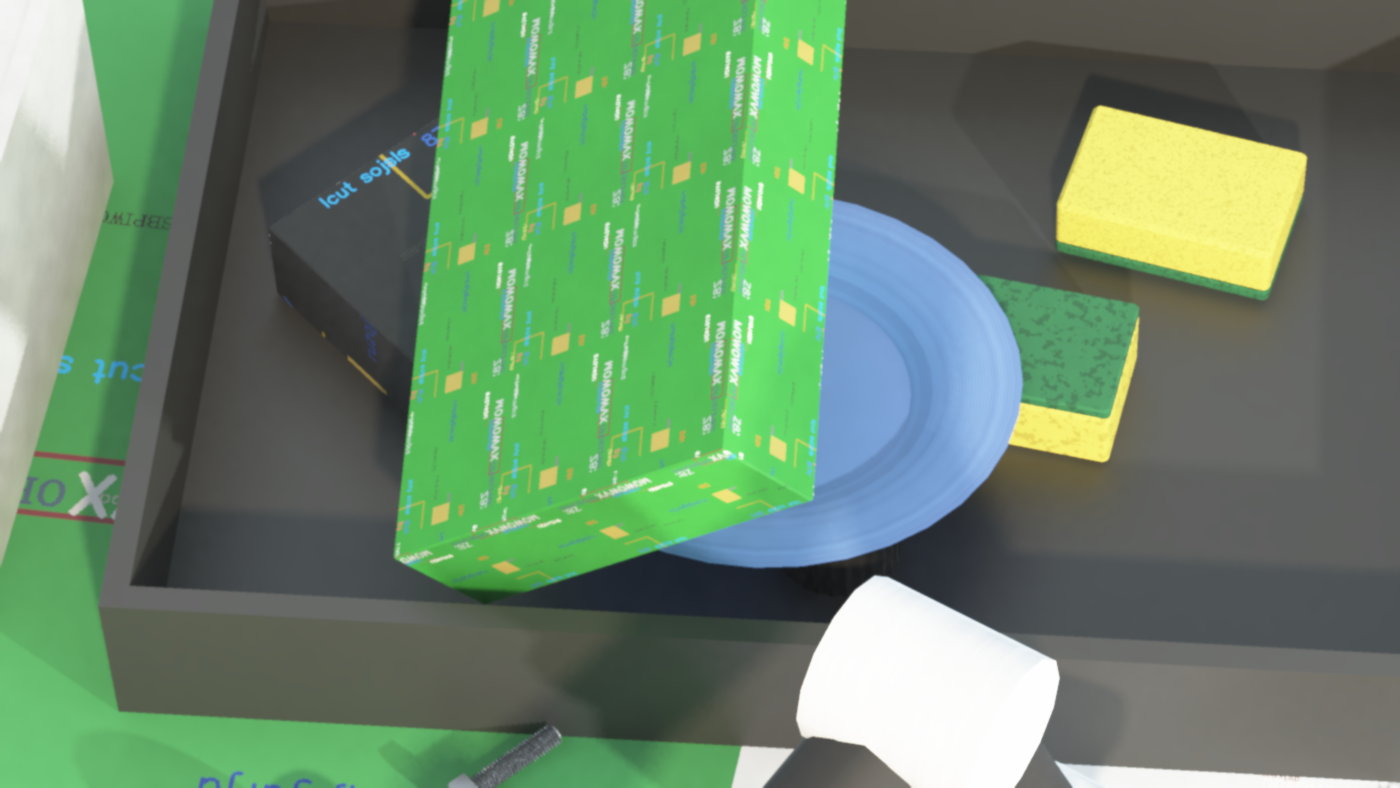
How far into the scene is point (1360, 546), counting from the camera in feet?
about 7.5 feet
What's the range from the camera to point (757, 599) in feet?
about 7.4 feet
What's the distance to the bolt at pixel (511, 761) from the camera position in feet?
about 7.2 feet
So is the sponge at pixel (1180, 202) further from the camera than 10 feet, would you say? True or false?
false
